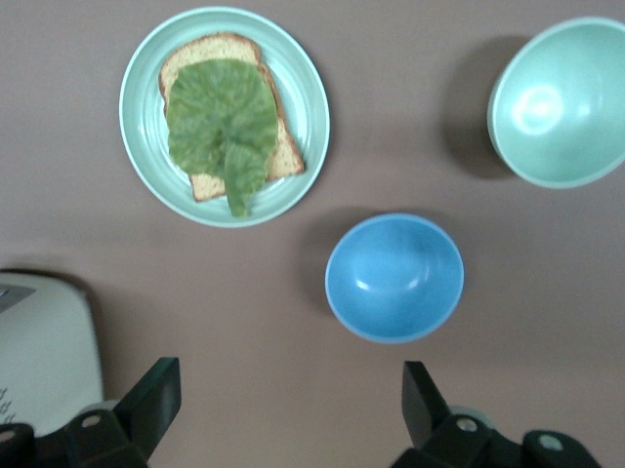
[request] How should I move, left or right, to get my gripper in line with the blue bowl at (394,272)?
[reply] right
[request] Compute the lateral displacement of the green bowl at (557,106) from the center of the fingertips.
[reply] right by 24.1 centimeters
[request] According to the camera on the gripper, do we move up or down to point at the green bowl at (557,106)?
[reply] up
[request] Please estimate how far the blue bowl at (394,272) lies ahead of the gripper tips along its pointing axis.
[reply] 24.8 centimeters
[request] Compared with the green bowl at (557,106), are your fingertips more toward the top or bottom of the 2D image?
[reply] bottom
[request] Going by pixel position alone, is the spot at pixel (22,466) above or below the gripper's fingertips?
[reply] below
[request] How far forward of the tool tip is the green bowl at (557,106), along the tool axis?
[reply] 21.0 centimeters
